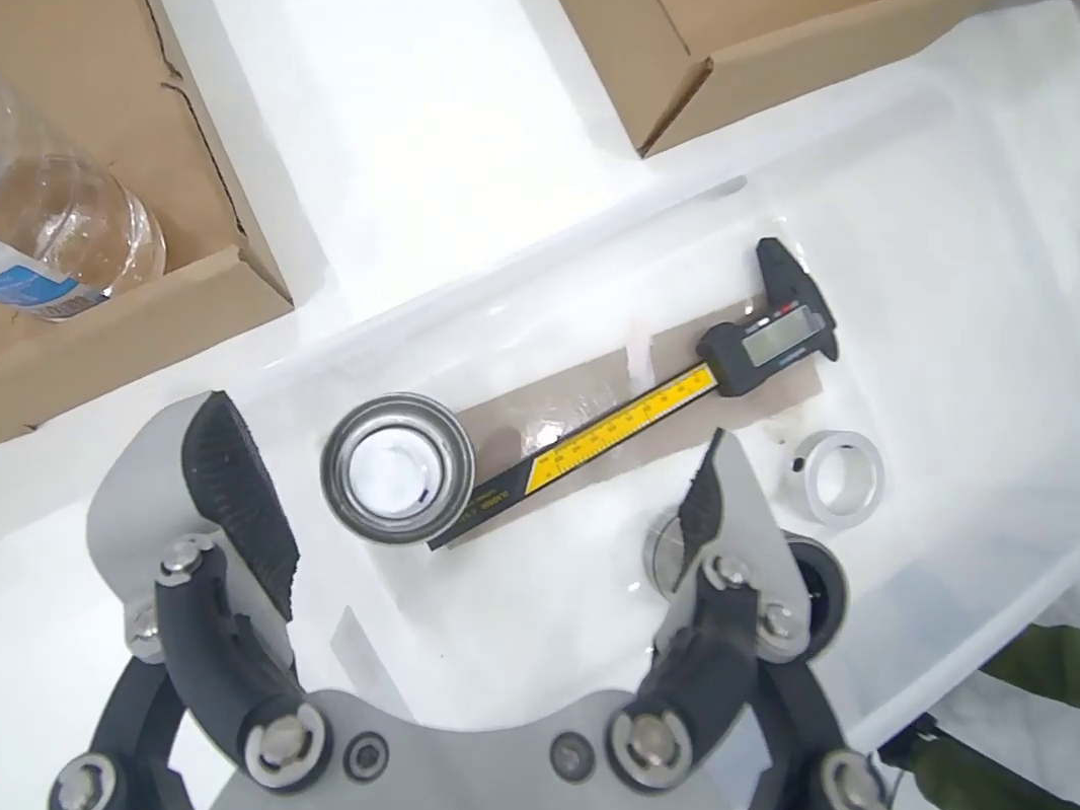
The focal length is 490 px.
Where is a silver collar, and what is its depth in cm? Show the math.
Pixel: (813, 486)
Edge pixels: (837, 430), (837, 531)
Apparent size = 531 - 430 = 101 px
Real size ≈ 5.3 cm
Distance from the camera = focal length × real size / apparent size = 490 × 5.3 / 101 = 25.7 cm
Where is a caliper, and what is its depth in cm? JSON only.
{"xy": [665, 403], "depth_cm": 23.6}
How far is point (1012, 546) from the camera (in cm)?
27.5
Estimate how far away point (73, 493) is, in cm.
21.0
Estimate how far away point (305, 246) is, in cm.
22.7
